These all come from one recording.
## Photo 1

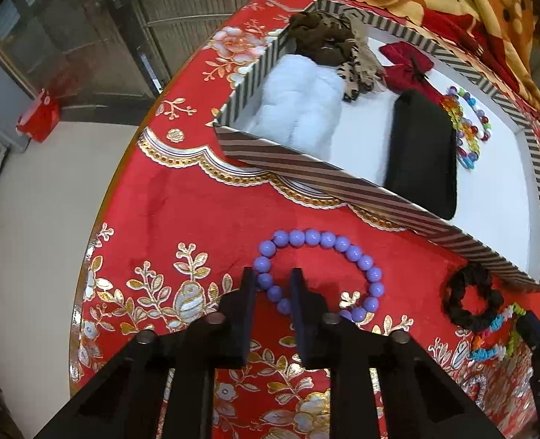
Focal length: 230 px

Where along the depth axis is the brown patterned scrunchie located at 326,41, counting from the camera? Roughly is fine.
161 millimeters

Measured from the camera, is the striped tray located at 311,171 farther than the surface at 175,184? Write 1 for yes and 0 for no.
0

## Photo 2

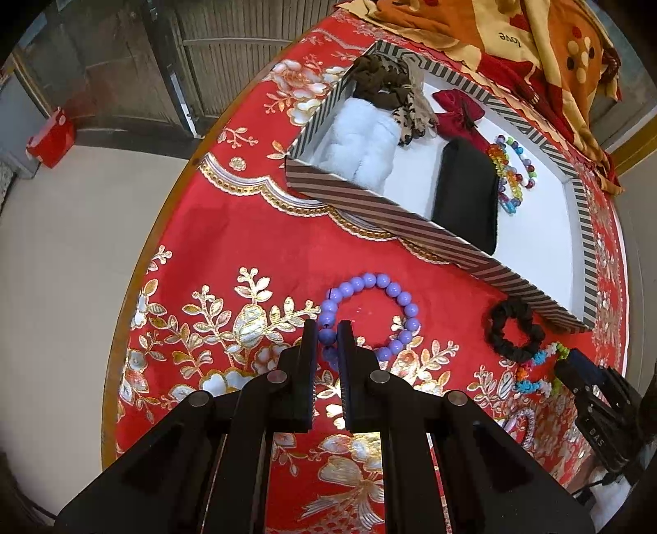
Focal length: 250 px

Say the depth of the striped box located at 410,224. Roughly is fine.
147 millimeters

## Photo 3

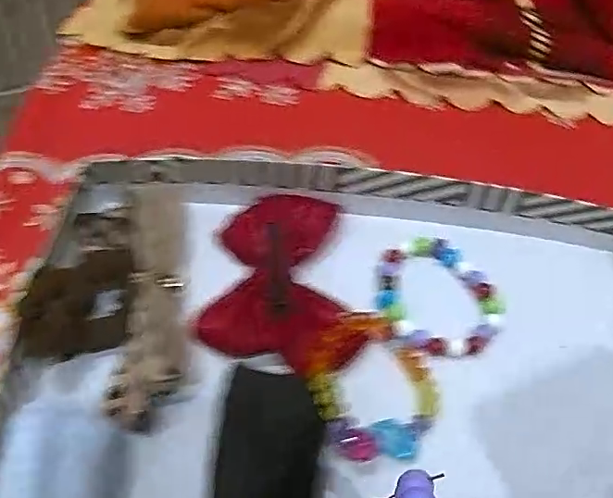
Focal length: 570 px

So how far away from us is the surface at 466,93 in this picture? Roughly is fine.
405 millimeters

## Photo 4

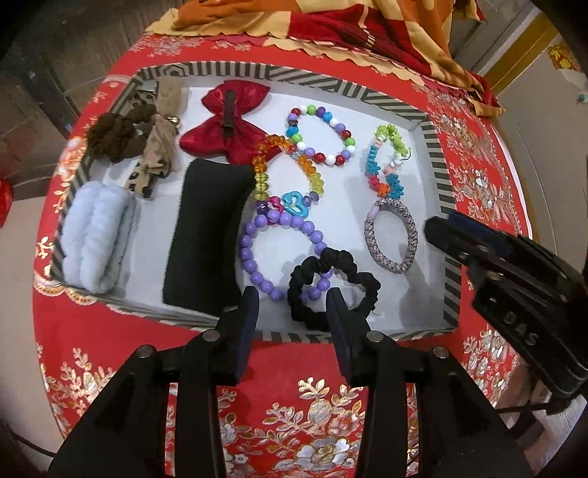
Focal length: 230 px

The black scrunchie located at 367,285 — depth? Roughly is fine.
160 millimeters

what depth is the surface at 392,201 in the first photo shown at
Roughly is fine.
108 millimeters

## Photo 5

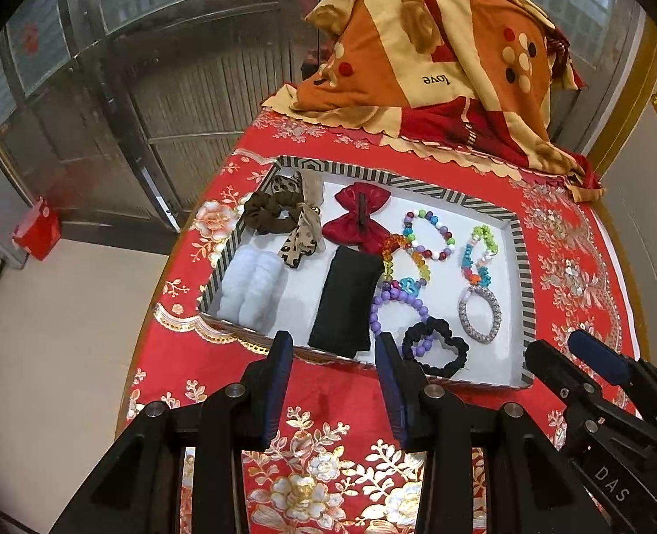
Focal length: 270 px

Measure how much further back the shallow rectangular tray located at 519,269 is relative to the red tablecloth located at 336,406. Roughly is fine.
51 millimeters

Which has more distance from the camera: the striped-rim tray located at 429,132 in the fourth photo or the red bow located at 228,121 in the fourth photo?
The striped-rim tray

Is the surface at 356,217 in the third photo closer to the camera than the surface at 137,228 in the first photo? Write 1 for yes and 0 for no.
0

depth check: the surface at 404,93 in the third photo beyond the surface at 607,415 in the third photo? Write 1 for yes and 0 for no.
1

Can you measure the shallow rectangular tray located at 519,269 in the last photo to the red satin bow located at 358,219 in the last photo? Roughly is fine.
207 millimeters

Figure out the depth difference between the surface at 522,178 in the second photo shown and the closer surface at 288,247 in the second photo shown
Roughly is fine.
41 millimeters

